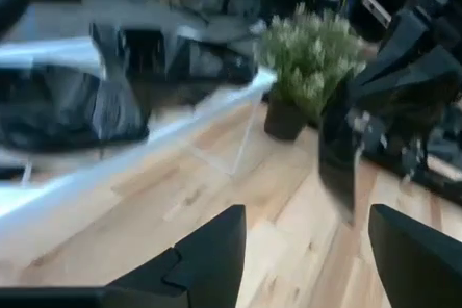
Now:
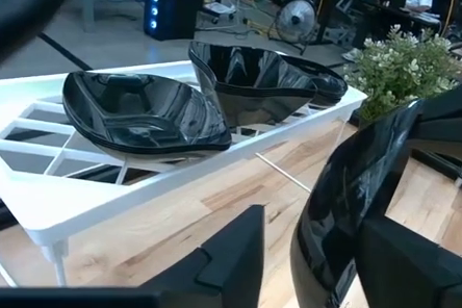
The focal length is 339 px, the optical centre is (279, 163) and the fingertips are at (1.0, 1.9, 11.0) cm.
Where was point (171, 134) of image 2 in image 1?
[81, 128]
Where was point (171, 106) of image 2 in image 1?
[77, 97]
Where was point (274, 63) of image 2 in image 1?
[184, 48]
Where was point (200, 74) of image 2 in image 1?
[106, 60]
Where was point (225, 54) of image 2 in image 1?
[133, 41]
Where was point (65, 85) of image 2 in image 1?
out of view
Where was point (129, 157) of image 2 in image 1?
[34, 156]
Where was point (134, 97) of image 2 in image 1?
[31, 87]
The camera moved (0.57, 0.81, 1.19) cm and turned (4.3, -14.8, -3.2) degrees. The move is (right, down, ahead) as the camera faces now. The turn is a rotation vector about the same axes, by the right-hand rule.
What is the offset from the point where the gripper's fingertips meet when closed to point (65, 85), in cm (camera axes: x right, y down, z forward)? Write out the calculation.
Same point in image 1: out of view, so can't triangulate
Depth: about 20.3 cm
Right of the camera: about -13.0 cm
Down from the camera: about -4.7 cm
Offset = (right, down, depth) - fingertips = (-13.0, -4.7, 20.3) - (1.0, 1.9, 11.0) = (-14.0, -6.6, 9.3) cm
Between the fingers? no
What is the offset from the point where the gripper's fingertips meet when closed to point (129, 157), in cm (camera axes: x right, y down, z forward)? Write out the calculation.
Same point in image 1: (34, 156)
Lens distortion: small, but there's too little parallax to triangulate reliably
Depth: about 18.9 cm
Right of the camera = (x - centre x) * depth / focal length = (129 - 279) * 18.9 / 339 = -8.4 cm
Down from the camera = (y - centre y) * depth / focal length = (157 - 163) * 18.9 / 339 = -0.3 cm
Offset = (right, down, depth) - fingertips = (-8.4, -0.3, 18.9) - (1.0, 1.9, 11.0) = (-9.4, -2.2, 7.9) cm
Between the fingers? no
